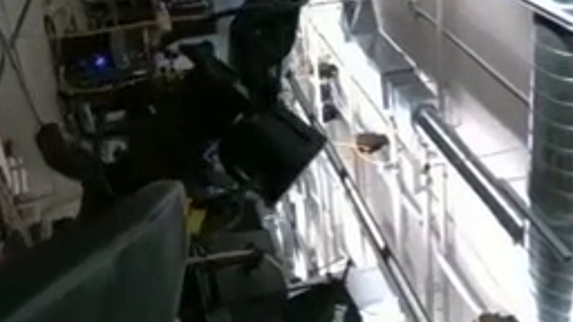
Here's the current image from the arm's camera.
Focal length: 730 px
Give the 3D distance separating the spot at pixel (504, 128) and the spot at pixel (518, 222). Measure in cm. about 52.4 cm
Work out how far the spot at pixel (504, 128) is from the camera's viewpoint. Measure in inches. about 147.4 in
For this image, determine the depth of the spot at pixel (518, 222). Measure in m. about 3.509 m
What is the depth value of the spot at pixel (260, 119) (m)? about 0.624 m
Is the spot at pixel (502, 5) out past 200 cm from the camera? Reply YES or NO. YES
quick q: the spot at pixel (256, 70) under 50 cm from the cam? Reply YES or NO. NO
